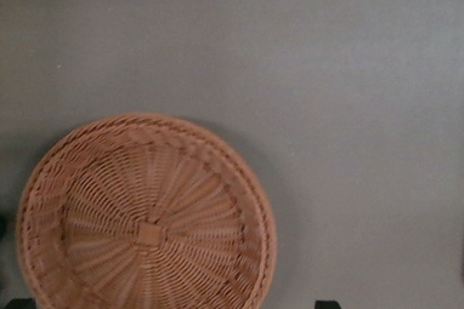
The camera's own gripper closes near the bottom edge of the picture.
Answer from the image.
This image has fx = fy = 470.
camera to the basket at column 145, row 235 distance pls
a) 15.6 inches
b) 22.1 inches
b
If I wanted my jaws lined up with the basket at column 145, row 235, how far would I slide sideways?
a) 2.7 inches to the left
b) 2.7 inches to the right
a
